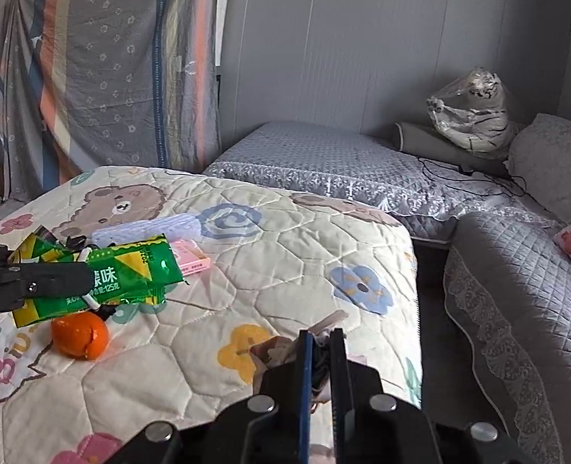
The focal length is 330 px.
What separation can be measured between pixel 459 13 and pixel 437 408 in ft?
6.852

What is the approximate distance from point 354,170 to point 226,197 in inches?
28.85

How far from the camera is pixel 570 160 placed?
109.1 centimetres

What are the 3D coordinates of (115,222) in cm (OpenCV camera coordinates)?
(-27.7, -2.0, 48.6)

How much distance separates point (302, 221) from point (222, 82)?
1731mm

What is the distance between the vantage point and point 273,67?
5.992 ft

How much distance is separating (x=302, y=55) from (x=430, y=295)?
150.9 cm

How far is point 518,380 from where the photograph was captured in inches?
20.85

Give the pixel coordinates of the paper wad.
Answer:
(276, 351)

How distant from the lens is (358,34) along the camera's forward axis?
1664 millimetres

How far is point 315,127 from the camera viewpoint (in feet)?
6.182

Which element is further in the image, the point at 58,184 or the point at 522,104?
the point at 58,184

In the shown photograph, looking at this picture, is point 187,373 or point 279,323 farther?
point 279,323

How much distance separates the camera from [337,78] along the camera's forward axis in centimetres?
181.2

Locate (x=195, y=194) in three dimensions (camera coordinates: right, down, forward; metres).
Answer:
(-0.163, -0.068, 0.580)

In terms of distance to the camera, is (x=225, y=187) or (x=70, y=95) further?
(x=70, y=95)

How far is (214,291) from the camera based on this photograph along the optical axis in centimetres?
35.0

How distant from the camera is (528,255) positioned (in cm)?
74.2
